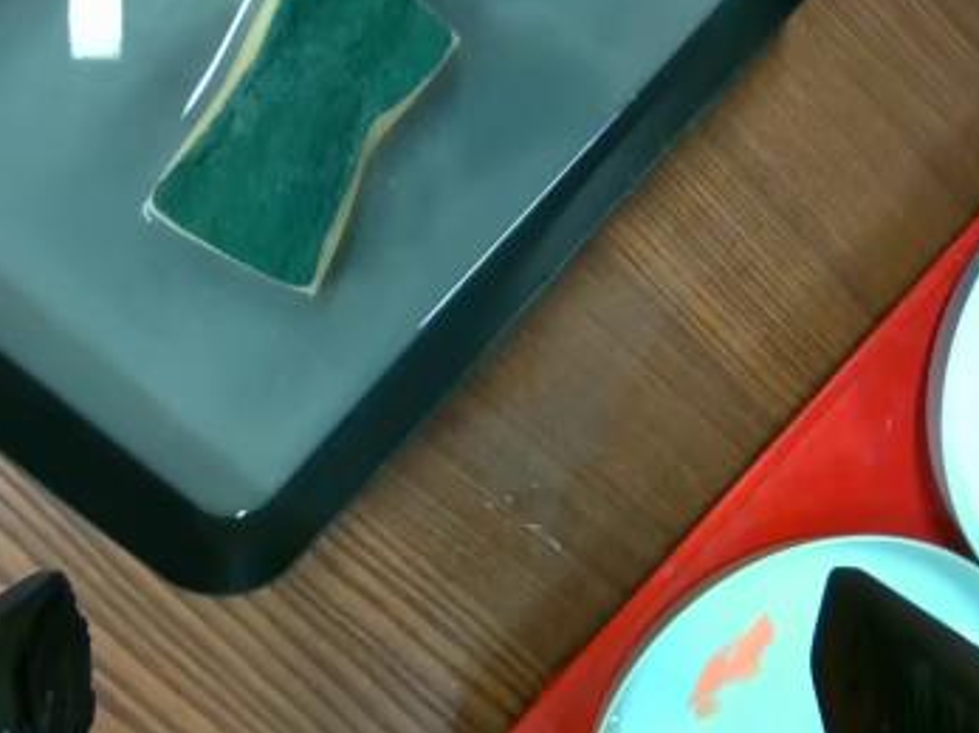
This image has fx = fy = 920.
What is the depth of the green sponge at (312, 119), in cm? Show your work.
Real span ≈ 4.7 cm
Edge pixels: (226, 71), (371, 152)
Span in pixels = √((371 − 226)² + (152 − 71)²) = 166 px
Distance = focal length × real span ÷ span in pixels = 920 × 4.7 ÷ 166 = 26.0 cm
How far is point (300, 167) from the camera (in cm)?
25.3
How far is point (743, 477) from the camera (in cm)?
31.6
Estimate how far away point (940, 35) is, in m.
0.316
